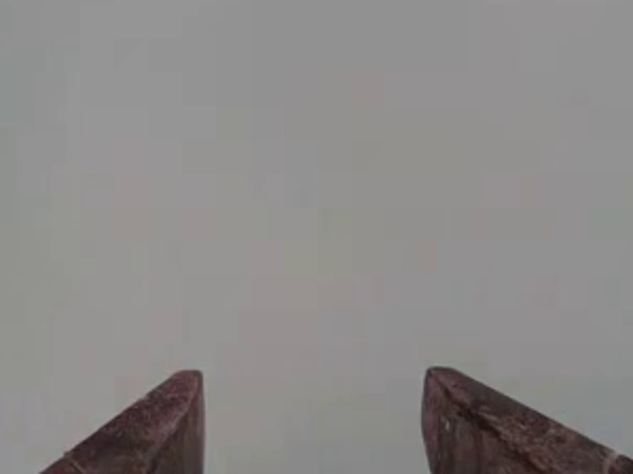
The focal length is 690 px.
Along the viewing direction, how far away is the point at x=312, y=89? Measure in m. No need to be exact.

0.24 m

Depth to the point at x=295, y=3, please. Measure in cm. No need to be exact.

25 cm

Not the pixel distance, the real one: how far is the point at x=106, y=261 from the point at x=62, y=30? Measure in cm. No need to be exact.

9 cm

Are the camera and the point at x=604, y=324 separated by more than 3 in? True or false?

true

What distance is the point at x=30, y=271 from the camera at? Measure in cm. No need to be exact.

22 cm

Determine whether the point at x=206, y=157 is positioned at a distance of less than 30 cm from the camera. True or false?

true

